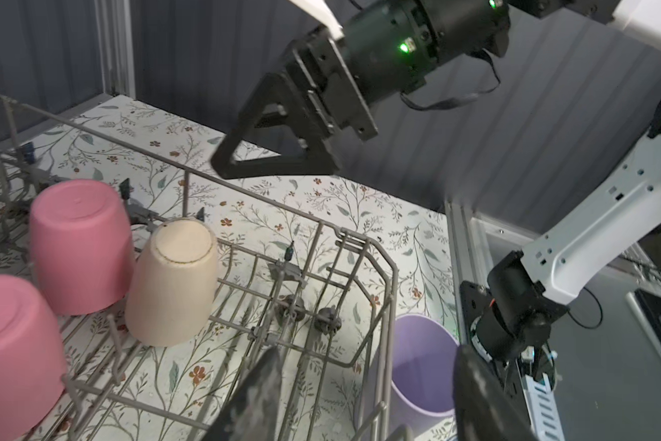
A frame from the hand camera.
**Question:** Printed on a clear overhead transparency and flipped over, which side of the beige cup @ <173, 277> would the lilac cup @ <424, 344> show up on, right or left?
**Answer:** left

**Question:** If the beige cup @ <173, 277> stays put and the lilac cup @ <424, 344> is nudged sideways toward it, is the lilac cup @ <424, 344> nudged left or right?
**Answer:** left

